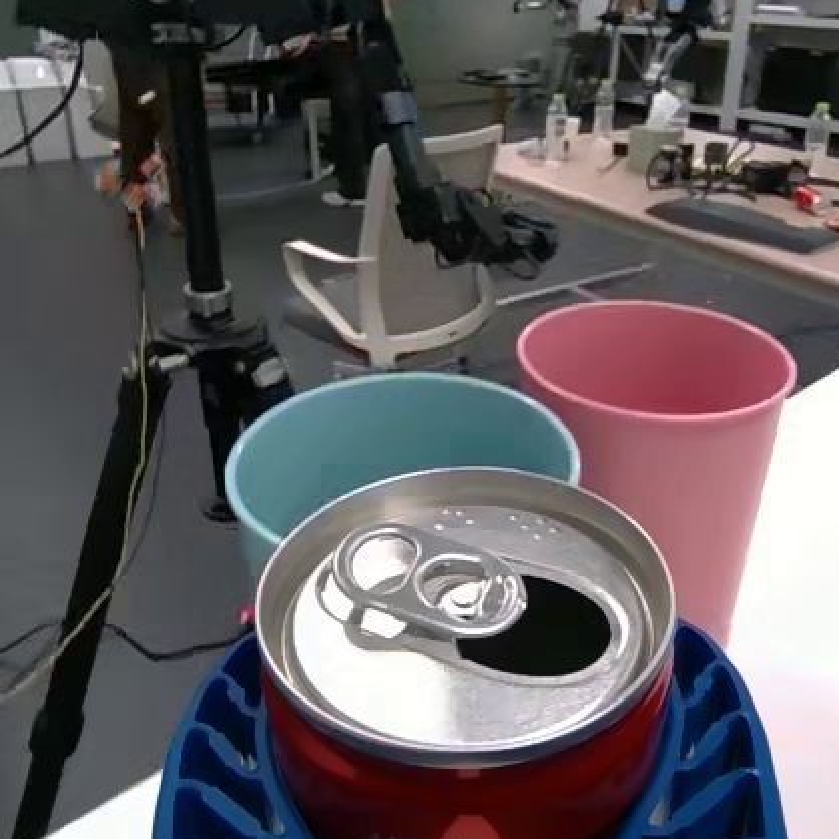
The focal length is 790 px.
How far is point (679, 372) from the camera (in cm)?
54.8
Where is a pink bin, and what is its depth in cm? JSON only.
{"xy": [687, 428], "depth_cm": 40.4}
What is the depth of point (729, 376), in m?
0.522
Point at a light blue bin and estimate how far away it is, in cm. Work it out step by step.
Position in the image: (306, 454)
Endpoints: (229, 500), (541, 407)
Size in the image = sqrt((541 - 229)^2 + (500 - 407)^2) = 326 px
Real size ≈ 16.3 cm
Depth = focal length * real size / size in the image = 790 * 16.3 / 326 = 39.5 cm
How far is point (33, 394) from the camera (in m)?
2.631
